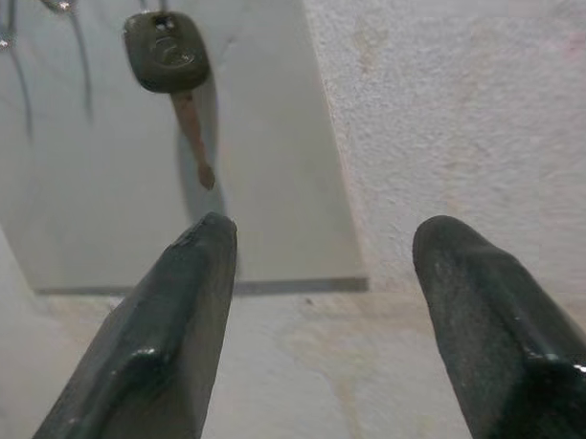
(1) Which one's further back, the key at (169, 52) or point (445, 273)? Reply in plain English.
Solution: Of the key at (169, 52) and point (445, 273), the camera is farther from the key at (169, 52).
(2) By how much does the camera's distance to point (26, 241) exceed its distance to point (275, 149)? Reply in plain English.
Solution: From the viewpoint, point (26, 241) is farther than point (275, 149) by approximately 10.8 centimeters.
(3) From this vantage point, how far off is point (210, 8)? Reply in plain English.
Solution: The distance between the lens and point (210, 8) is 16.1 centimeters.
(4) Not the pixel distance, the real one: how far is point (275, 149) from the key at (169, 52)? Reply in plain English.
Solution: As the crow flies, point (275, 149) to the key at (169, 52) is 5.8 centimeters.
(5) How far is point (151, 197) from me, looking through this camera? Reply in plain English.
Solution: The camera sees point (151, 197) at a depth of 20.5 centimeters.
